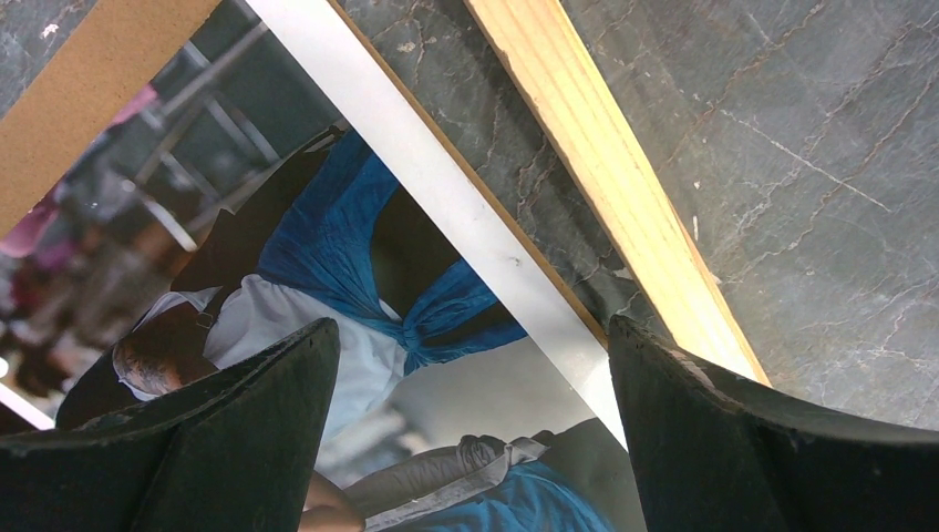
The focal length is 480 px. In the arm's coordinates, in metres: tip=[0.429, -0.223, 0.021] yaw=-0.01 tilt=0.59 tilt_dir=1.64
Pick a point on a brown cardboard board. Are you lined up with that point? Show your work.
Brown cardboard board: pixel (132, 33)
Where the gripper would land: (470, 325)
Offset right in the image ~ -0.092 m
Offset up in the image ~ 0.085 m
Image right, in the arm's axes = (cos(yaw), sin(yaw)) = (cos(-0.01), sin(-0.01)) = (1.000, -0.010)
Image up, in the arm's axes = (-sin(yaw), cos(yaw)) = (0.010, 1.000)
Move = offset right * image right + offset up * image up = -0.092 * (1.000, -0.010) + 0.085 * (0.010, 1.000) = (-0.091, 0.086) m
New position = tip + move = (0.429, -0.223) + (-0.091, 0.086) = (0.338, -0.137) m
Length of the move = sqrt((-0.091)**2 + 0.086**2) = 0.125 m
Lined up (within 0.02 m)? 0.125 >= 0.02, so no
